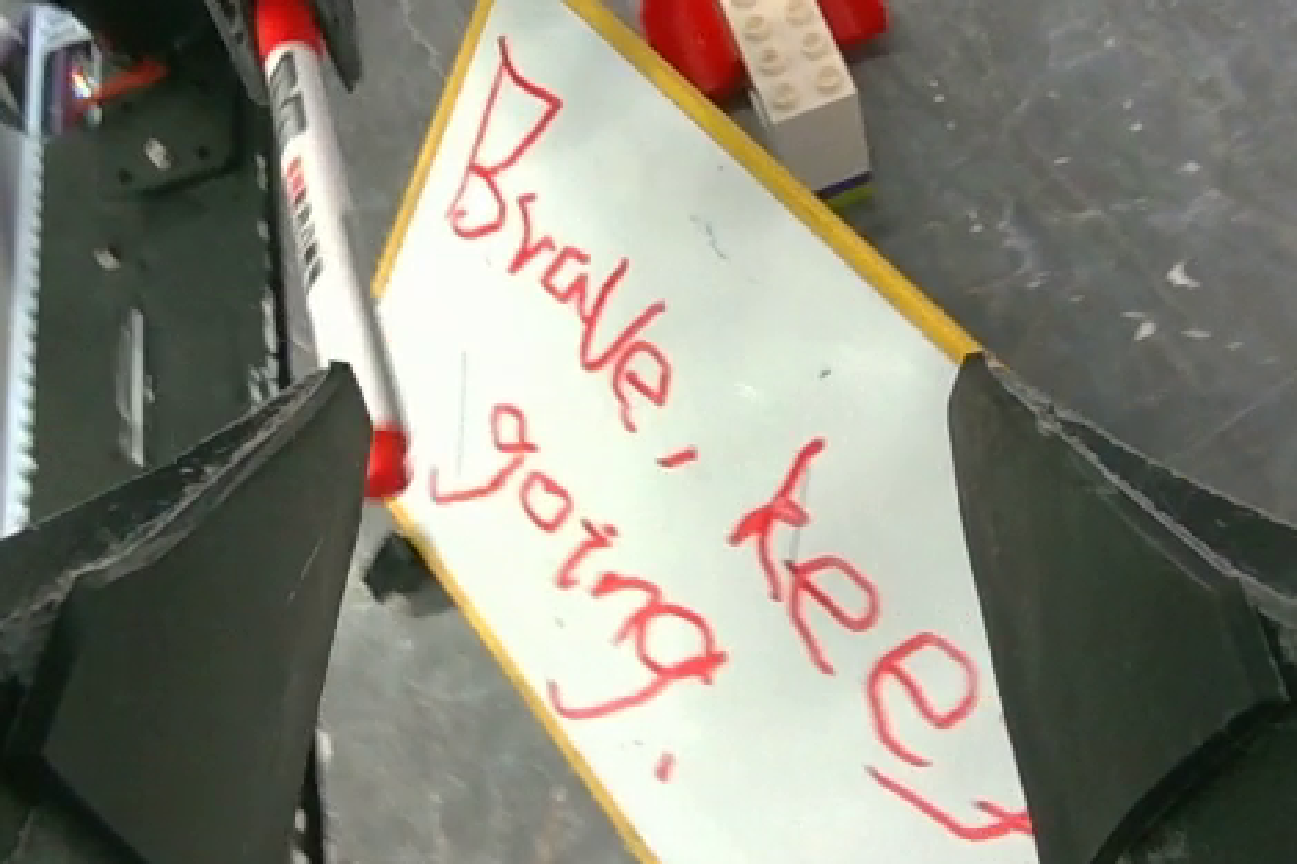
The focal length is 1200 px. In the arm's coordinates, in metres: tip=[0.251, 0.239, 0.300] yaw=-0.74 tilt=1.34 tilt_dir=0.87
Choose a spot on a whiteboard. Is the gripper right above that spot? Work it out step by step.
Whiteboard: pixel (674, 365)
Where the gripper would land: (801, 624)
Offset right in the picture: about -0.031 m
Offset up in the picture: about 0.069 m
Picture right, in the arm's axes = (cos(yaw), sin(yaw)) = (cos(-0.74), sin(-0.74)) = (0.738, -0.674)
Picture up, in the arm's axes = (-sin(yaw), cos(yaw)) = (0.674, 0.738)
Move = offset right * picture right + offset up * picture up = -0.031 * (0.738, -0.674) + 0.069 * (0.674, 0.738) = (0.024, 0.072) m
New position = tip + move = (0.251, 0.239) + (0.024, 0.072) = (0.275, 0.311) m
Distance to move = sqrt(0.024^2 + 0.072^2) = 0.076 m
Lined up (within 0.02 m)? 0.076 >= 0.02, so no
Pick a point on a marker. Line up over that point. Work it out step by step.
Marker: pixel (315, 233)
Where the gripper would land: (801, 624)
Offset right in the picture: about -0.065 m
Offset up in the picture: about 0.041 m
Picture right, in the arm's axes = (cos(yaw), sin(yaw)) = (cos(-0.74), sin(-0.74)) = (0.738, -0.674)
Picture up, in the arm's axes = (-sin(yaw), cos(yaw)) = (0.674, 0.738)
Move = offset right * picture right + offset up * picture up = -0.065 * (0.738, -0.674) + 0.041 * (0.674, 0.738) = (-0.020, 0.074) m
New position = tip + move = (0.251, 0.239) + (-0.020, 0.074) = (0.231, 0.313) m
Distance to move = sqrt((-0.020)^2 + 0.074^2) = 0.077 m
Lined up before moving (within 0.02 m)? 0.077 >= 0.02, so no
